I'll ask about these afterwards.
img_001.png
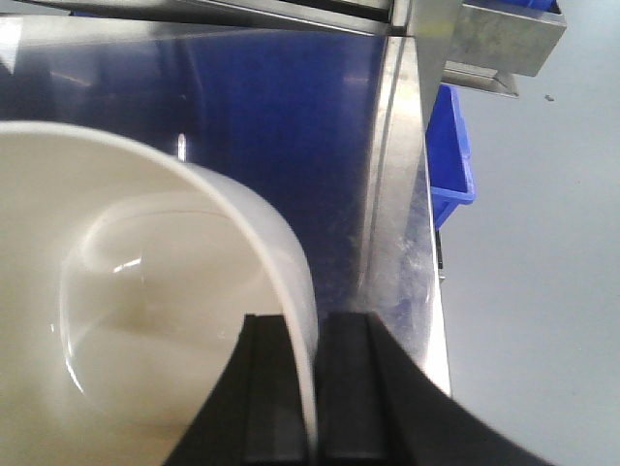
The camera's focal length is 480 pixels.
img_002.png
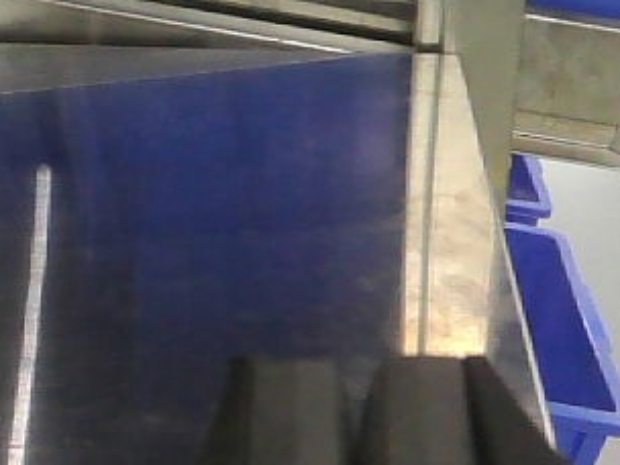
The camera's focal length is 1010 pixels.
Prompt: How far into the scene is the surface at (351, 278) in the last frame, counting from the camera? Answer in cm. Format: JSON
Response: {"result_cm": 39.7}

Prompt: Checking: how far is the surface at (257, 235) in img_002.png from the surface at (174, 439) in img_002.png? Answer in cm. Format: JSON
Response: {"result_cm": 13.1}

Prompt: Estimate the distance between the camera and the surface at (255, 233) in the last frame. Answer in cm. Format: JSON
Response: {"result_cm": 42.6}

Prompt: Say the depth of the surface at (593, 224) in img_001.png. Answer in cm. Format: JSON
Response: {"result_cm": 142.9}

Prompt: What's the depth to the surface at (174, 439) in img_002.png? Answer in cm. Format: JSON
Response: {"result_cm": 30.9}

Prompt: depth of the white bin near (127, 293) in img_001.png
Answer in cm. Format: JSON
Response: {"result_cm": 17.4}

